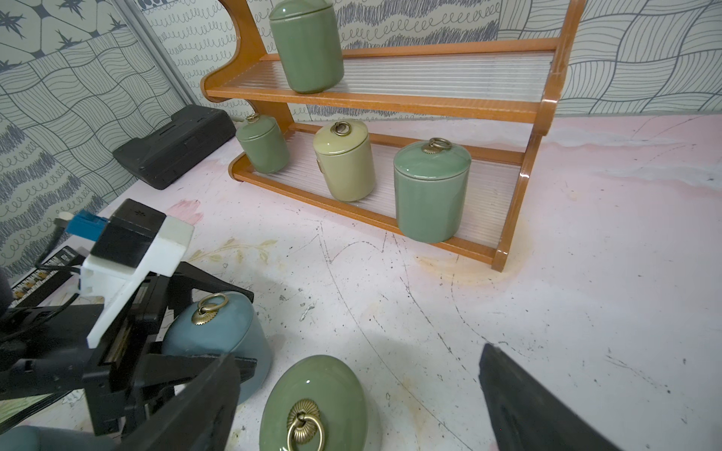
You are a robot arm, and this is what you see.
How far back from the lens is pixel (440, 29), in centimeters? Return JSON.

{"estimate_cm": 43.3}

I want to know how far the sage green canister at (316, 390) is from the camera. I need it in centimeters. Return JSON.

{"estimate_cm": 17.2}

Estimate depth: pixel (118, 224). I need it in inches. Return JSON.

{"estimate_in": 6.2}

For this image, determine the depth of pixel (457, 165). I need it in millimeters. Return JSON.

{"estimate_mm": 247}

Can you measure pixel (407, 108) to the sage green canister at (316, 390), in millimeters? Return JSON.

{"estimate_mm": 236}

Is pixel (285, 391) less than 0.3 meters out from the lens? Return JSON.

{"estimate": true}

